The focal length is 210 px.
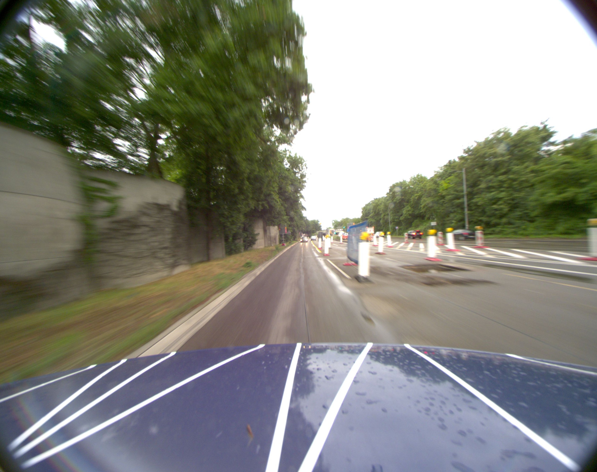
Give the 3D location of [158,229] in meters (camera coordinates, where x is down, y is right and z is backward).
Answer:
(-0.38, -5.92, -8.81)

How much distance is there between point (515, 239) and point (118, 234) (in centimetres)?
3414

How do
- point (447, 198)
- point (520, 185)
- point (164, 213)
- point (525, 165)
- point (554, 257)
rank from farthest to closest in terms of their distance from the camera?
point (447, 198)
point (520, 185)
point (525, 165)
point (554, 257)
point (164, 213)

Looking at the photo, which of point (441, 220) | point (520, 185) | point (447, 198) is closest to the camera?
point (520, 185)

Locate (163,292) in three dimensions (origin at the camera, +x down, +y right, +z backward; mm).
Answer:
(1614, -4087, -6299)

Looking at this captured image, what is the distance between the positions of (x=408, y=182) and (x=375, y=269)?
5874cm

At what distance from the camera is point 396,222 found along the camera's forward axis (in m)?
59.9

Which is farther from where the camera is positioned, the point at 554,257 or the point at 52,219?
the point at 554,257

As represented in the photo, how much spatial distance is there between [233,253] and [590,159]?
39.7 m

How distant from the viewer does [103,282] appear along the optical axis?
295 inches

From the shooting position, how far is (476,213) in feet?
96.3

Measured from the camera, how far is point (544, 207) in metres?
21.6

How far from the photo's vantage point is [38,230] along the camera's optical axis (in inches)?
197

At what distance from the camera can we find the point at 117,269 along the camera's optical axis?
7704 mm

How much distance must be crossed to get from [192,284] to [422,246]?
20.5m

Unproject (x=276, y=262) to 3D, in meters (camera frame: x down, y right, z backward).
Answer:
(1.58, -1.49, -13.65)

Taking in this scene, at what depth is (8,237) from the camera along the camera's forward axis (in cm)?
452

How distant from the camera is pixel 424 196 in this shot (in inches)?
1929

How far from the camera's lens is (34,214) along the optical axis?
4.94 meters

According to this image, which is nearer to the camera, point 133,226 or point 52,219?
point 52,219

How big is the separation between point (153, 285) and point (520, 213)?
3577cm

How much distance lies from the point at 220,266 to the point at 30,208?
275 inches

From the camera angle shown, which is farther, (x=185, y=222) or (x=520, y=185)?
(x=520, y=185)
